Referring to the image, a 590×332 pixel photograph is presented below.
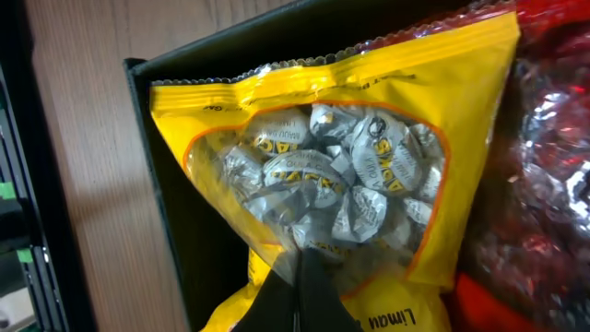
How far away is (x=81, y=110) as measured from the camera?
0.244 m

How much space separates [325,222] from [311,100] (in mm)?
37

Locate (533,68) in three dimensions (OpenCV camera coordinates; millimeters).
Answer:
(63, -25, 77)

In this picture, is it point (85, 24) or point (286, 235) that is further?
point (85, 24)

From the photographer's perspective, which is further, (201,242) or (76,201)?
(76,201)

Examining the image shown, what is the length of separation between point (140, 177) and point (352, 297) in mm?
195

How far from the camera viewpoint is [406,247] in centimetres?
8.8

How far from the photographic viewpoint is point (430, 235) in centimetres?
8.6

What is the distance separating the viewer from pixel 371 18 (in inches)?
3.52

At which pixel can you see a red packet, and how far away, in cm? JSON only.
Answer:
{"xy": [544, 184], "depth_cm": 7.9}

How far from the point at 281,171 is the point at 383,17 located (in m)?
0.056

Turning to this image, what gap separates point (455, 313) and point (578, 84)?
0.236 feet

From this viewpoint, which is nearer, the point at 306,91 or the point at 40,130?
the point at 306,91

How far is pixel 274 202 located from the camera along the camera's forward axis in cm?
9.1

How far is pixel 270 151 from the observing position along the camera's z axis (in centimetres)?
9.5

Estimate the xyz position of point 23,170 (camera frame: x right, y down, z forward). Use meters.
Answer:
(-0.237, 0.005, 0.261)

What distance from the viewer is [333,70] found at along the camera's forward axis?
0.284 feet

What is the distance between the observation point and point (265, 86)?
94 millimetres
